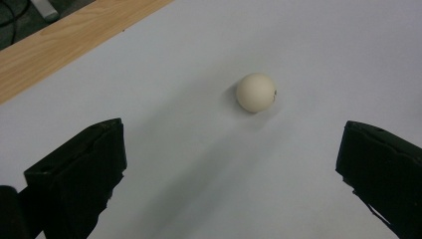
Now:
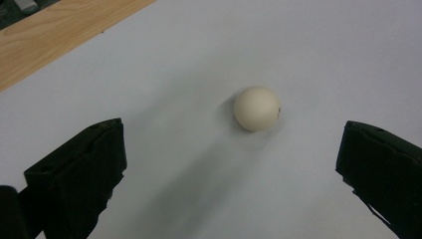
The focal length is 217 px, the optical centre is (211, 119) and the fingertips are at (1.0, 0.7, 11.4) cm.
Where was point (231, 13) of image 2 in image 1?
[236, 12]
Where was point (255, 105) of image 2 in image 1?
[254, 88]
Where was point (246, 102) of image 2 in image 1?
[246, 86]
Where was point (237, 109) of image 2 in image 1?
[238, 93]
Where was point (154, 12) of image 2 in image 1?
[168, 13]
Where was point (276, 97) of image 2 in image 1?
[272, 81]
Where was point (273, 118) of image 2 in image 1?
[269, 99]
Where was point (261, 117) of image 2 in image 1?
[259, 98]
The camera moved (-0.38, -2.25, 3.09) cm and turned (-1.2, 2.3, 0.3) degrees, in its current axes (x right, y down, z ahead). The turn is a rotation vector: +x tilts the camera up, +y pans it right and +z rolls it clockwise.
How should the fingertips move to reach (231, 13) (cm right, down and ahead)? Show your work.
Same point in image 1: (236, 12)
Lens distortion: small
Without the rotation = (236, 12) rotated by (1.2, -2.3, -0.3) degrees = (227, 7)
Parallax in y = 7 - 13 = -6 px, too small to triangulate
Depth: about 26.1 cm
Right of the camera: about 2.5 cm
Down from the camera: about -12.9 cm
Offset = (right, down, depth) - fingertips = (2.5, -12.9, 26.1) - (1.0, 0.7, 11.4) = (1.5, -13.6, 14.7) cm
Between the fingers? no
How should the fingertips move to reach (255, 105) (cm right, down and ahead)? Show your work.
Same point in image 1: (254, 88)
Lens distortion: small
Without the rotation = (254, 88) rotated by (1.2, -2.3, -0.3) degrees = (245, 83)
Parallax in y = 83 - 105 = -22 px
Pixels from centre = 83 - 119 = -36 px
Depth = (focal length * move down - pixels from centre * move ahead) / parallax = (217 * (-2.25) - (-36) * 3.09) / (-22) = (-488.25 - (-111.24)) / (-22) = -377.01 / (-22) = 17.1 cm
Right of the camera = (x - centre x) * depth / focal length = (255 - 211) * 17.1 / 217 = 3.5 cm
Down from the camera = (y - centre y) * depth / focal length = (105 - 119) * 17.1 / 217 = -1.1 cm
Offset = (right, down, depth) - fingertips = (3.5, -1.1, 17.1) - (1.0, 0.7, 11.4) = (2.5, -1.8, 5.7) cm
Between the fingers? no
